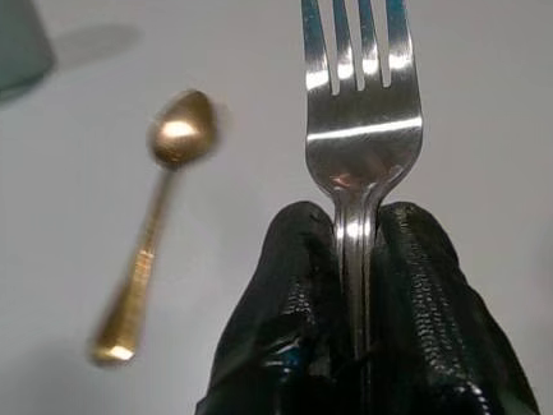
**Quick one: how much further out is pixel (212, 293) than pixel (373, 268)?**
Approximately 16 cm.

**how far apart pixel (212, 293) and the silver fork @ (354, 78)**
Approximately 15 cm.

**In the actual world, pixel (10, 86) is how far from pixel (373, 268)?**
Approximately 40 cm.

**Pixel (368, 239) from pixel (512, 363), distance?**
Approximately 4 cm.

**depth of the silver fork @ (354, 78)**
Approximately 12 cm.

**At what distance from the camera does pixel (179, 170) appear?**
Approximately 31 cm.

